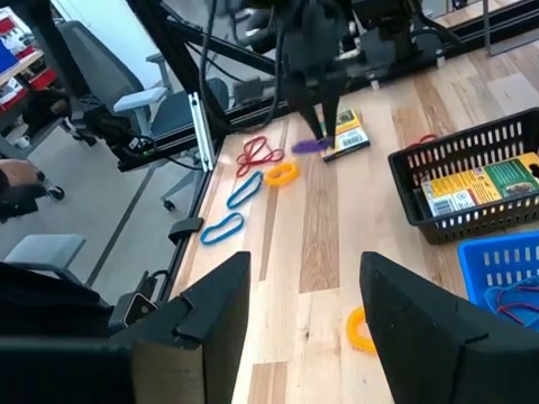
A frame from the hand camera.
> I want to know the distance between the gripper fingertips and the black bin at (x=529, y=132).
380 mm
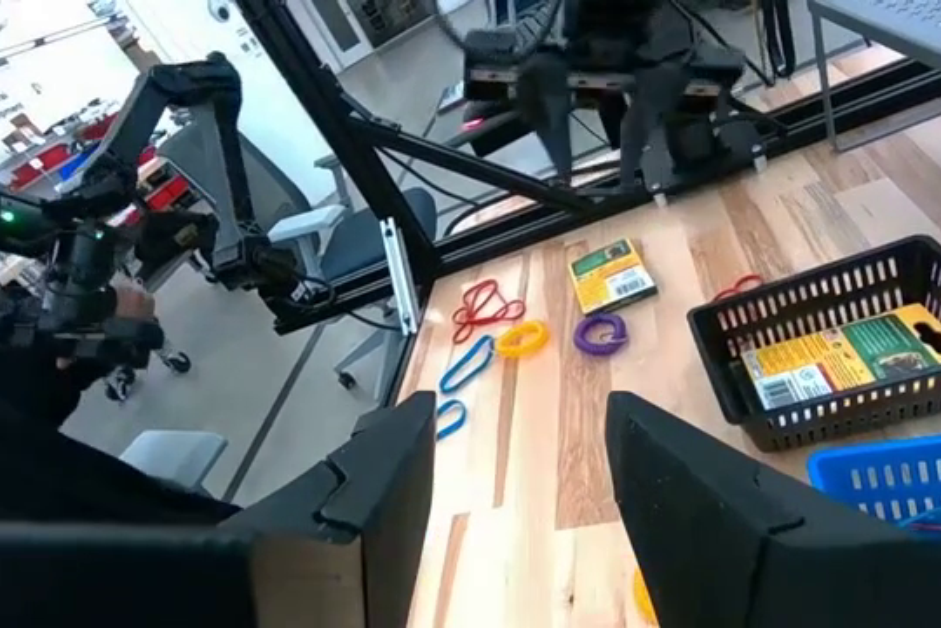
> I want to know the distance between the gripper fingertips and the black bin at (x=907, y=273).
388 mm
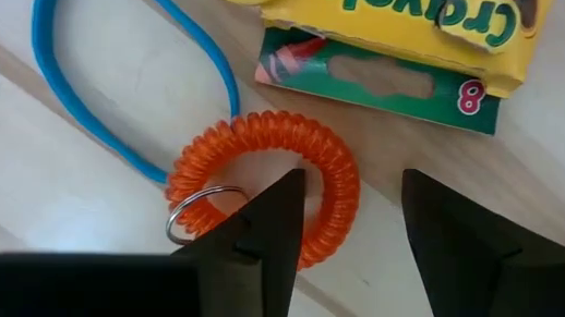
> I want to know the distance between the gripper fingertips and the orange coil.
32 mm
